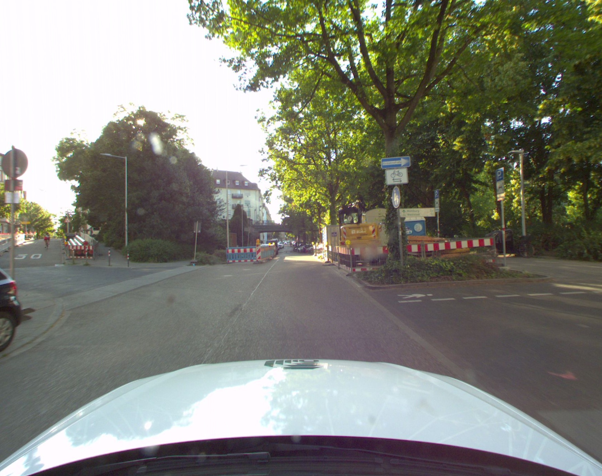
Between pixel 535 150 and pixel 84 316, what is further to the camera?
pixel 535 150

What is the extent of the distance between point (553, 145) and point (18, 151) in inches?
716

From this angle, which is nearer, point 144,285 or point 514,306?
point 514,306

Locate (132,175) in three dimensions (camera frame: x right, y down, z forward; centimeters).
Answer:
(-1276, -466, 2450)

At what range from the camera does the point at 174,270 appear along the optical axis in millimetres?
16325

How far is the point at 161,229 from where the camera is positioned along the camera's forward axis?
25640mm

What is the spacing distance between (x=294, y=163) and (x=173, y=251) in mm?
10865

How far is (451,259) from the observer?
10.2 m

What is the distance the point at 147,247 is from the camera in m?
22.1

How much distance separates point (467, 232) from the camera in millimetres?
23142

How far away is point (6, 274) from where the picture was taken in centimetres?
491

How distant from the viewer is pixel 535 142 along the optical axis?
16850mm

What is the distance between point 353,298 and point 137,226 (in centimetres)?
2124

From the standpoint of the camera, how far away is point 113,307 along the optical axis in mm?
7683

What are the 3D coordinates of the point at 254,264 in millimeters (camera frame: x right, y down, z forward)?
(-2941, 1594, 20564)

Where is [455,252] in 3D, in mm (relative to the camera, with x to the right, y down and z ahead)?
(5726, 541, 12779)

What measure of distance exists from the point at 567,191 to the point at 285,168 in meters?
19.5

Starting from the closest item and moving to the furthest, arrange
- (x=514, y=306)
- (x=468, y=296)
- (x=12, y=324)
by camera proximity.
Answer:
(x=12, y=324) < (x=514, y=306) < (x=468, y=296)

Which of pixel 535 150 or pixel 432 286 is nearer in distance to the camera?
pixel 432 286

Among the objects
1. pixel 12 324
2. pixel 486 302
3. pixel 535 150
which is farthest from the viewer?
pixel 535 150

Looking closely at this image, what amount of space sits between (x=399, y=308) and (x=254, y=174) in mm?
19367

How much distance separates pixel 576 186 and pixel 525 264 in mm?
12473

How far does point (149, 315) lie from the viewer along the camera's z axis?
670 centimetres
